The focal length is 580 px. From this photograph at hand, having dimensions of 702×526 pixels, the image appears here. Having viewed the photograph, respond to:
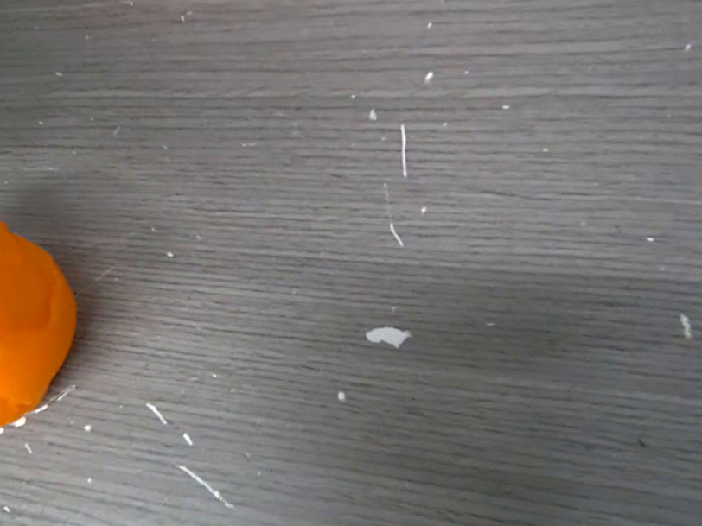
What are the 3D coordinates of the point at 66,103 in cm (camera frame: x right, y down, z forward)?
(-10.9, -5.6, 21.2)

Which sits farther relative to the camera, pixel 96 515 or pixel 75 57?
pixel 75 57

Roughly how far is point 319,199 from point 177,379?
71mm

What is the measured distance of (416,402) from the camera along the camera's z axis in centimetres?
17.2

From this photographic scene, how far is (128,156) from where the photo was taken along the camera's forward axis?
0.204 m

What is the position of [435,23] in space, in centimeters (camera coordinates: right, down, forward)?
(2.6, -7.2, 19.5)

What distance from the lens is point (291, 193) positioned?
19.1 centimetres

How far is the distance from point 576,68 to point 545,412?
0.316 feet

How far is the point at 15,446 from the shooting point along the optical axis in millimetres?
188

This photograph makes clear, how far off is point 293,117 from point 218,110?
28mm

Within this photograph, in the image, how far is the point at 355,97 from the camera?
0.194 metres

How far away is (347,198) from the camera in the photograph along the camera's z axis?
0.616ft

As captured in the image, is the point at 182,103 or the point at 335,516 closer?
the point at 335,516

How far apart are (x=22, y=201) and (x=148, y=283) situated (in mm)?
62

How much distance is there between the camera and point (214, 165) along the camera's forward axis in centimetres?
19.8

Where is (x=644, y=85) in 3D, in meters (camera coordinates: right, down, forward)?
(0.084, -0.048, 0.181)

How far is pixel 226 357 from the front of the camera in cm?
18.3

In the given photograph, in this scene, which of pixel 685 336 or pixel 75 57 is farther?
pixel 75 57

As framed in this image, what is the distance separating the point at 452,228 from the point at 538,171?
0.029 m

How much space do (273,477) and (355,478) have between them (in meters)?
0.025

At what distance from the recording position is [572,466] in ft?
0.533
